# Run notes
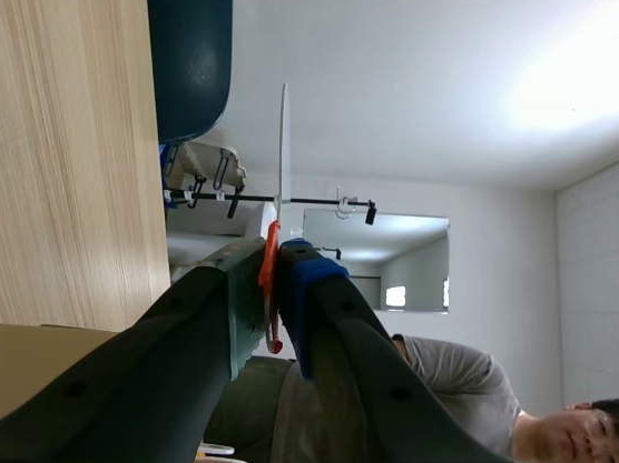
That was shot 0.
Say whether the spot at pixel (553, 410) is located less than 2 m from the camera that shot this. Nope.
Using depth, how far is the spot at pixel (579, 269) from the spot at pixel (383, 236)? 1.13 m.
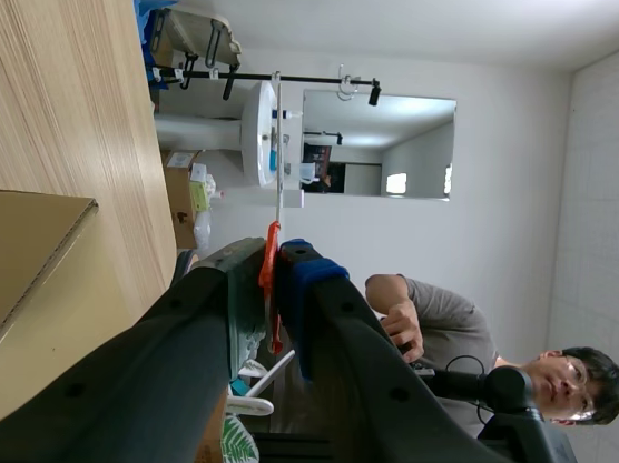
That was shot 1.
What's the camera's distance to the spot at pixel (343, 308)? 0.09 m.
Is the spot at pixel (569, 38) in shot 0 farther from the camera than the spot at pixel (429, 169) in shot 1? Nope.
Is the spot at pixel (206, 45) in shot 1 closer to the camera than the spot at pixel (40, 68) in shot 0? Nope.
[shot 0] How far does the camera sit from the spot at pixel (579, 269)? 2.38 m.
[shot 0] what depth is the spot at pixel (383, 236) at 2.80 m.
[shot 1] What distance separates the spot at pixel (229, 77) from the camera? 1.76 m.
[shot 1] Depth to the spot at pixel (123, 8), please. 0.42 m.
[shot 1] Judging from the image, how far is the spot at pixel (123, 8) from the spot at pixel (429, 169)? 2.44 m.
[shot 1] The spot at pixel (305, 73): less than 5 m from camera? Yep.
